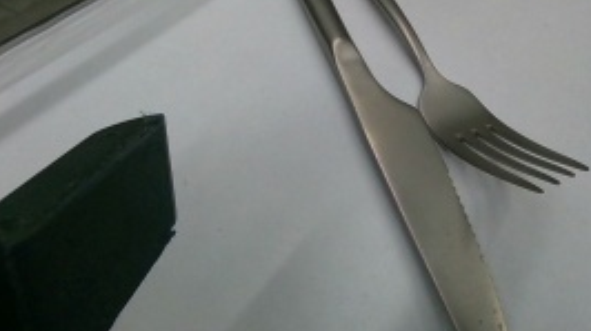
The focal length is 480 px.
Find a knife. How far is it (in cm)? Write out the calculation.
Position in the image: (405, 152)
Edge pixels: (369, 143), (422, 118)
Size in pixels = sqrt((422 - 369)**2 + (143 - 118)**2) = 59 px
Real size ~ 2.0 cm
Distance from the camera = focal length * real size / size in pixels = 480 * 2.0 / 59 = 16.3 cm
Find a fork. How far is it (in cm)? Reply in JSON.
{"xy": [467, 127], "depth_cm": 16.1}
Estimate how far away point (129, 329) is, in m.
0.117
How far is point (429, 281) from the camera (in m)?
0.132
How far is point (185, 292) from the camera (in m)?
0.123
